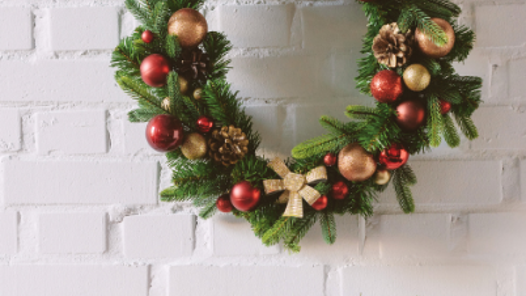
Query: Can you estimate how wide the burlap bow actually is?
Result: ~0.09 meters
